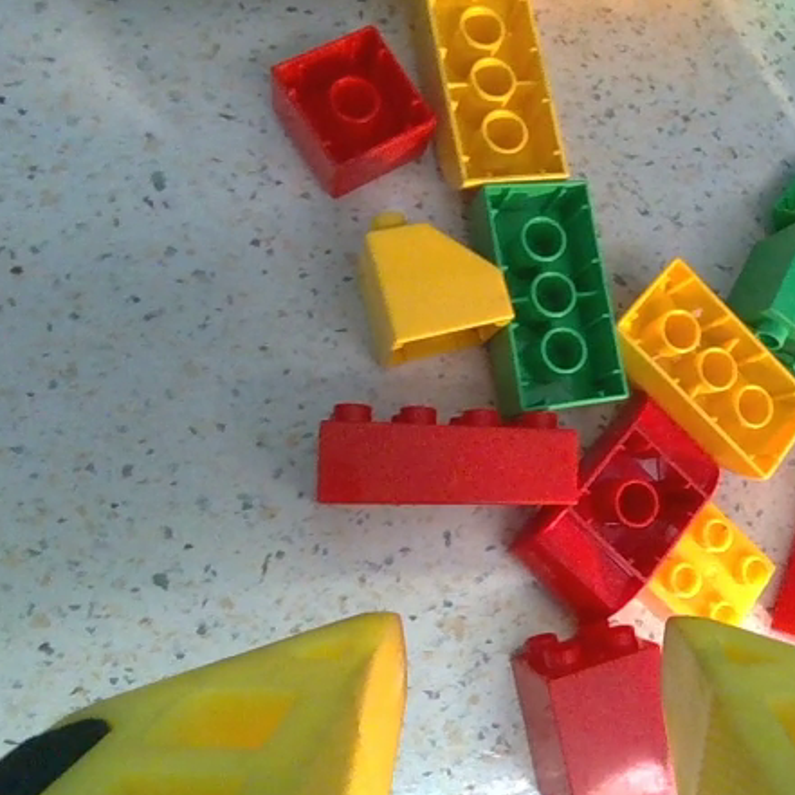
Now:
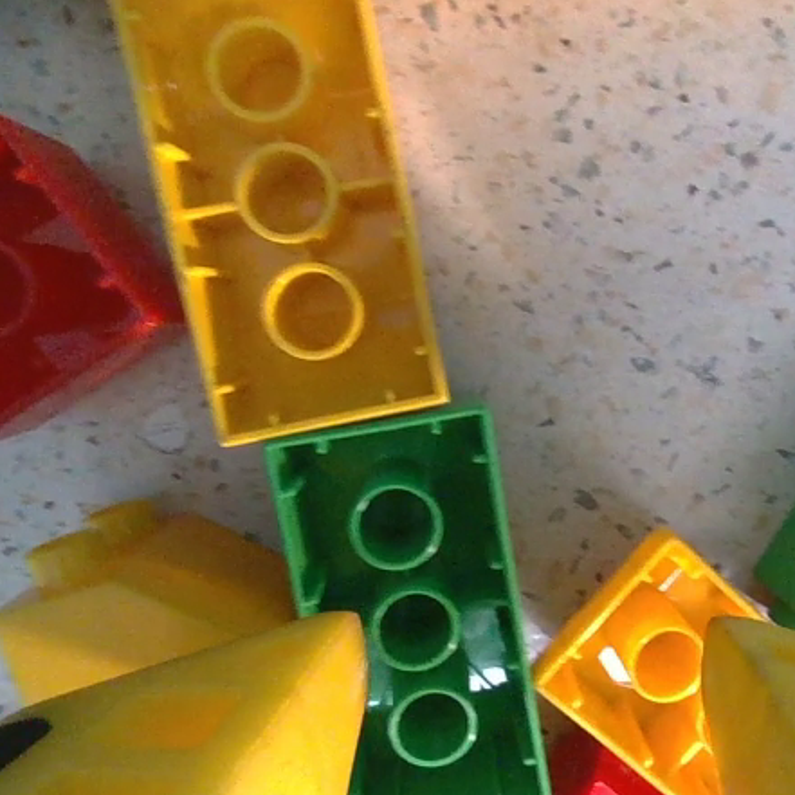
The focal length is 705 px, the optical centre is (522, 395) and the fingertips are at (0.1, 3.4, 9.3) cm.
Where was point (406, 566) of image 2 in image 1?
[549, 259]
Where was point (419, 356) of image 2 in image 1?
[555, 155]
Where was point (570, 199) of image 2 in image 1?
[601, 126]
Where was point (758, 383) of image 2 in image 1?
[701, 228]
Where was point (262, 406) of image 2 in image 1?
[483, 168]
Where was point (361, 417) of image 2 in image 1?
[529, 179]
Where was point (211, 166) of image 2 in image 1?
[460, 66]
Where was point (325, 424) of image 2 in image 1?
[513, 179]
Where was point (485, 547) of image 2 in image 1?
[589, 253]
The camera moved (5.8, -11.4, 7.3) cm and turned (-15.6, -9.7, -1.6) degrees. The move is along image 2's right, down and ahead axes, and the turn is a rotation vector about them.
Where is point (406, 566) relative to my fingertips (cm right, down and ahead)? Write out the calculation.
Match in image 1: (549, 259)
Lens distortion: small
With the camera's turn undone = (549, 259) rotated by (15.6, 9.7, 1.6) degrees = (687, 40)
Disparity in y = 40 - 566 = -526 px
Pixels from centre = 40 - 395 = -355 px
Depth = (focal length * move down - pixels from centre * move ahead) / disparity = (705 * (-11.4) - (-355) * 7.3) / (-526) = (-8037 - (-2591.5)) / (-526) = -5445.5 / (-526) = 10.4 cm
Right of the camera = (x - centre x) * depth / focal length = (406 - 522) * 10.4 / 705 = -1.7 cm
Down from the camera = (y - centre y) * depth / focal length = (566 - 395) * 10.4 / 705 = 2.5 cm
Offset = (right, down, depth) - fingertips = (-1.7, 2.5, 10.4) - (0.1, 3.4, 9.3) = (-1.8, -0.9, 1.1) cm
Is that point where the fingertips would close? maybe
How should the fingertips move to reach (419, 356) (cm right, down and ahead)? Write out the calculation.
Match in image 1: (555, 155)
Lens distortion: small
With the camera's turn undone = (555, 155) rotated by (15.6, 9.7, 1.6) degrees = (703, -95)
Disparity in y = -95 - 356 = -451 px
Pixels from centre = -95 - 395 = -490 px
Depth = (focal length * move down - pixels from centre * move ahead) / disparity = (705 * (-11.4) - (-490) * 7.3) / (-451) = (-8037 - (-3577)) / (-451) = -4460 / (-451) = 9.9 cm
Right of the camera = (x - centre x) * depth / focal length = (419 - 522) * 9.9 / 705 = -1.4 cm
Down from the camera = (y - centre y) * depth / focal length = (356 - 395) * 9.9 / 705 = -0.5 cm
Offset = (right, down, depth) - fingertips = (-1.4, -0.5, 9.9) - (0.1, 3.4, 9.3) = (-1.5, -3.9, 0.6) cm
Is that point where the fingertips would close? no
